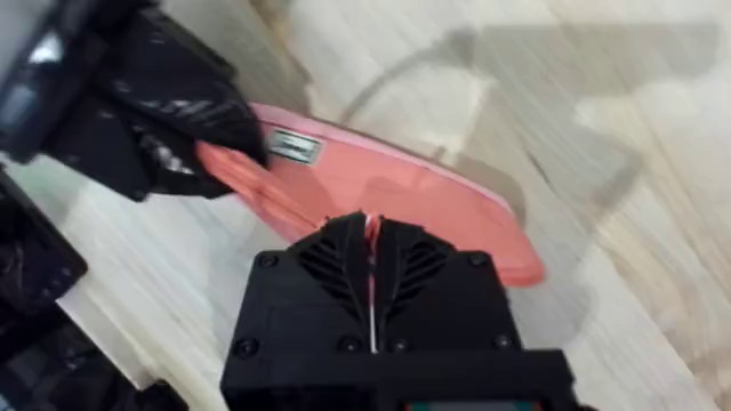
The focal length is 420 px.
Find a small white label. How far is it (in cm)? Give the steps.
Position in the image: (295, 146)
Edge pixels: (270, 139), (319, 153)
Size in the image = sqrt((319 - 270)^2 + (153 - 139)^2) = 51 px
Real size ≈ 3.5 cm
Depth = focal length * real size / size in the image = 420 * 3.5 / 51 = 28.8 cm
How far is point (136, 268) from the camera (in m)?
0.390
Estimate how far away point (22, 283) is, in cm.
40.3
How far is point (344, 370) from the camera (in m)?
0.098
